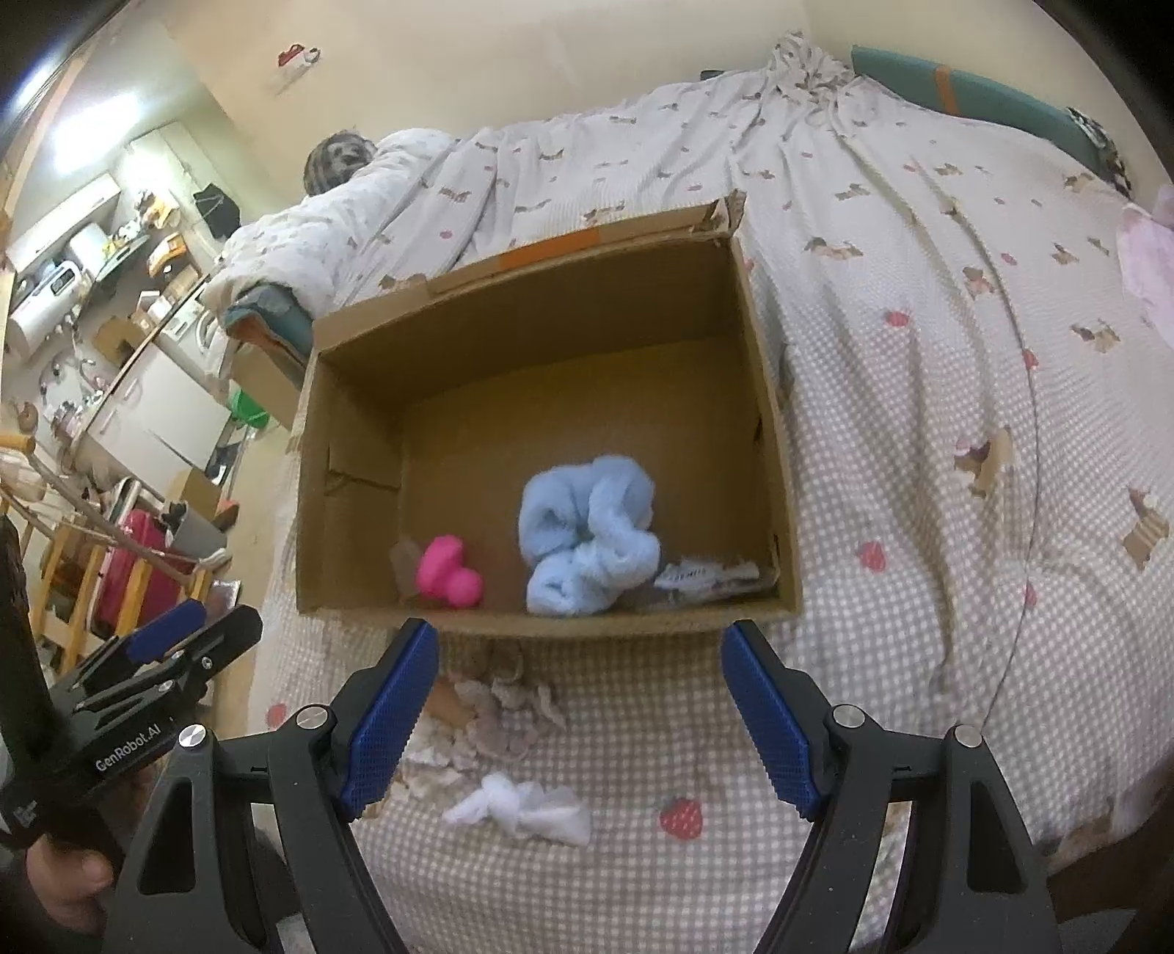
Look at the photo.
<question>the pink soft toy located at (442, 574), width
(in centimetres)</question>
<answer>About 4.5 centimetres.</answer>
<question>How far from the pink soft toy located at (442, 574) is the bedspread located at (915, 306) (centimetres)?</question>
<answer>About 42.8 centimetres.</answer>
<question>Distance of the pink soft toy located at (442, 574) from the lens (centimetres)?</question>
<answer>About 28.6 centimetres.</answer>
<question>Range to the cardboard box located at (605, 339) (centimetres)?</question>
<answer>About 29.0 centimetres.</answer>
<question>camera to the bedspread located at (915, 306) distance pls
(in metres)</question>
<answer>About 0.274 metres.</answer>
